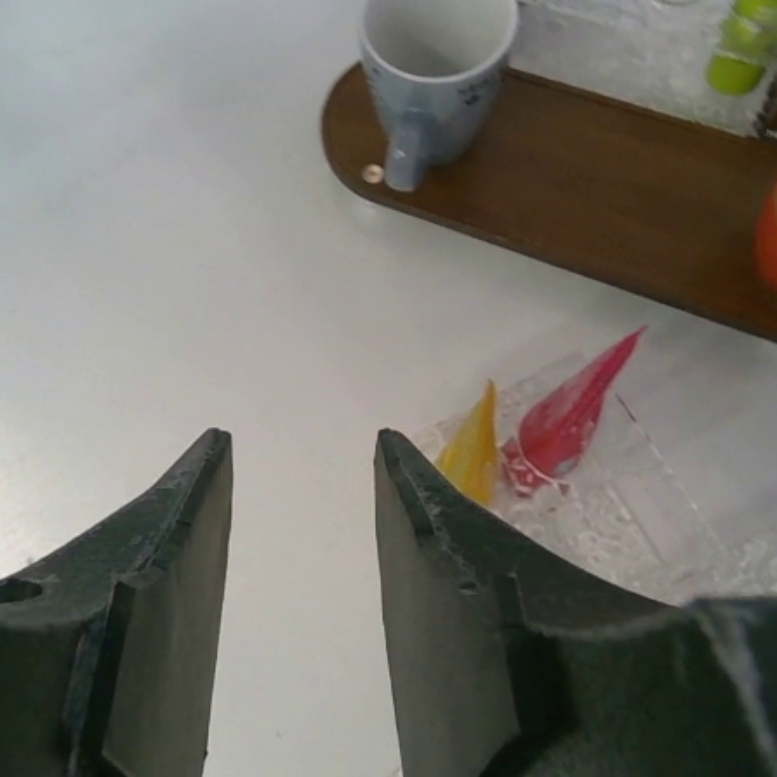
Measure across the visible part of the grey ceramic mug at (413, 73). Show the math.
Physical size ≈ 5.8 cm
Edges: (365, 73), (501, 73)
Size in the image = 501 - 365 = 136 px
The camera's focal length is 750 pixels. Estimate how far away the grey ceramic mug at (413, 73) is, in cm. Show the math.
Distance = focal length × physical size / size in the image = 750 × 5.8 / 136 = 32.0 cm
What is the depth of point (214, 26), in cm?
47.8
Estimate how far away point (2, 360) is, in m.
0.42
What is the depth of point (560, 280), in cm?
40.1
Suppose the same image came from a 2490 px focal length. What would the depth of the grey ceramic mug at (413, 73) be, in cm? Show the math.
Distance = focal length × physical size / size in the image = 2490 × 5.8 / 136 = 106.2 cm
